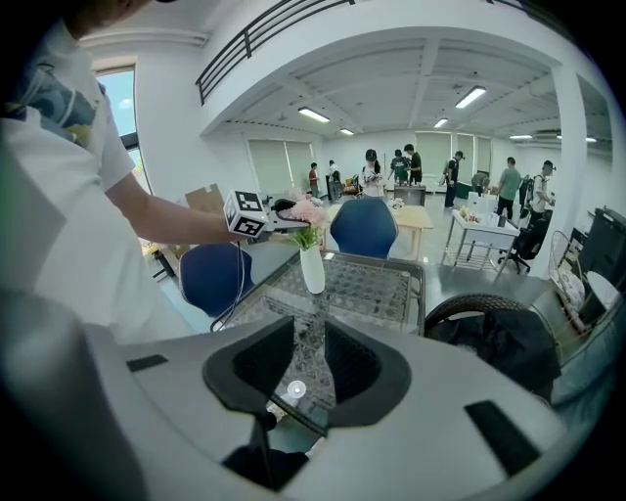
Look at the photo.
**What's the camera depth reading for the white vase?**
0.49 m

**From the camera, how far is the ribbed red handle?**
Not in this picture

